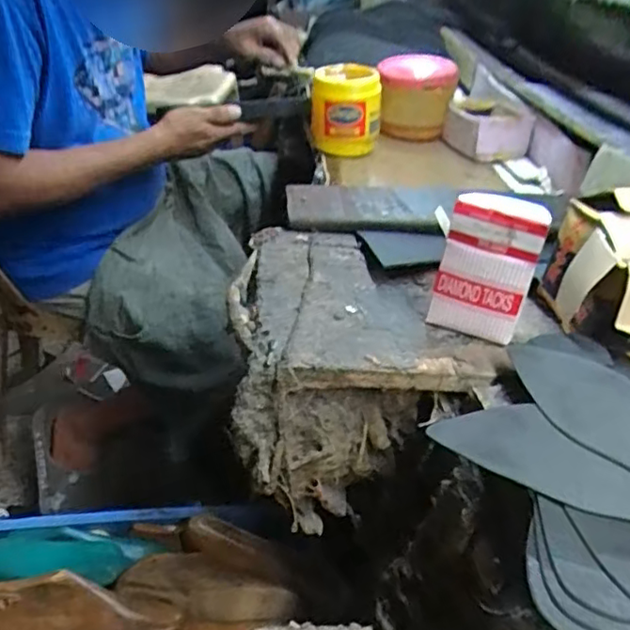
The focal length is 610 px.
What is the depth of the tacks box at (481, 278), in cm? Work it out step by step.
Opposite edges: (507, 196), (466, 335)
Physical size ≈ 12.0 cm
Apparent size = √((507 − 466)² + (335 − 196)²) = 145 px
Distance = focal length × physical size ÷ apparent size = 610 × 12.0 ÷ 145 = 50.5 cm
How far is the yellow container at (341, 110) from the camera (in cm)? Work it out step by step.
Opposite edges: (346, 62), (346, 157)
Physical size ≈ 13.5 cm
Apparent size = 157 − 62 = 95 px
Distance = focal length × physical size ÷ apparent size = 610 × 13.5 ÷ 95 = 86.7 cm
